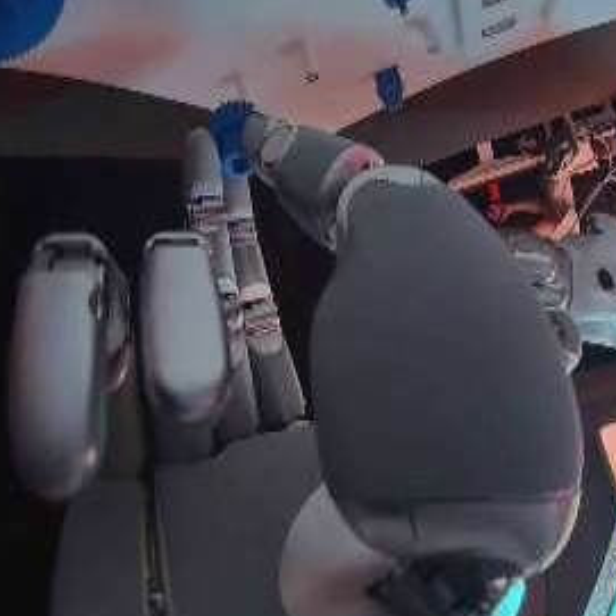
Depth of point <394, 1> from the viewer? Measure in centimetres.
9.9cm.
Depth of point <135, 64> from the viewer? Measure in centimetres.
11.4cm.
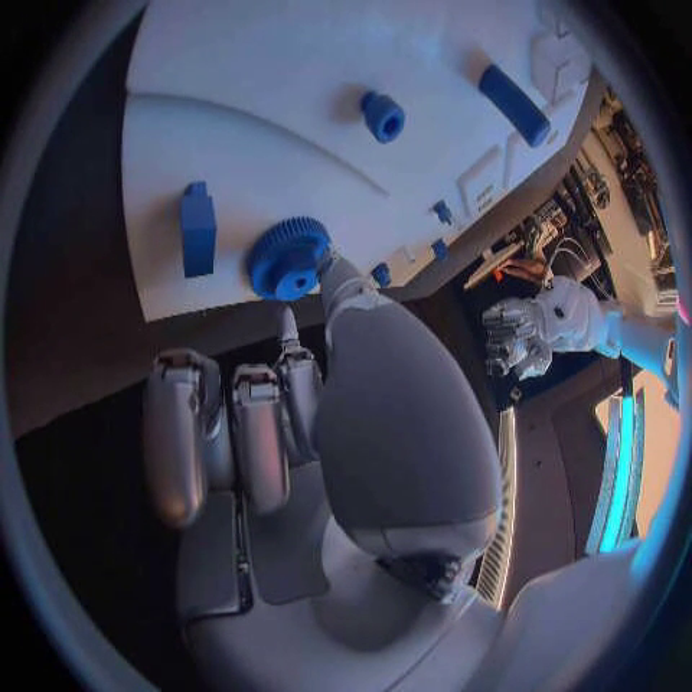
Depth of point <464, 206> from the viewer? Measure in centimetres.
18.6cm.
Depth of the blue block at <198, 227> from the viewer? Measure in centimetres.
5.0cm.
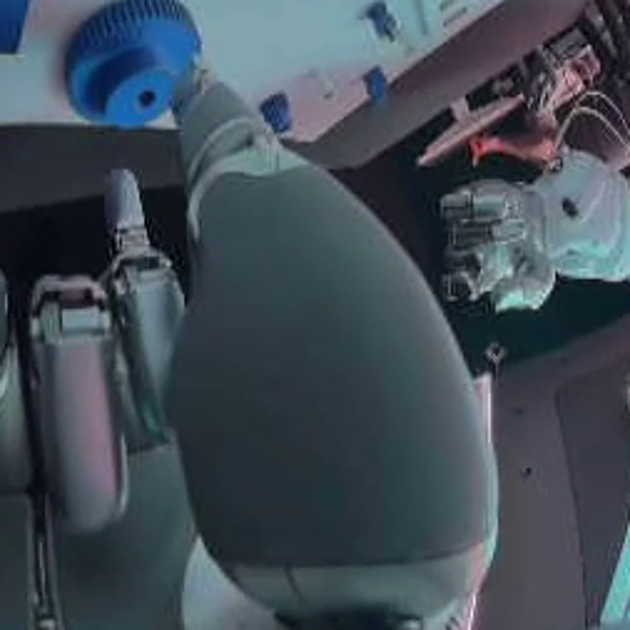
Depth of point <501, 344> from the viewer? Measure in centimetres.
265.4cm.
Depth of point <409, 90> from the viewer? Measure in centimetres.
40.4cm.
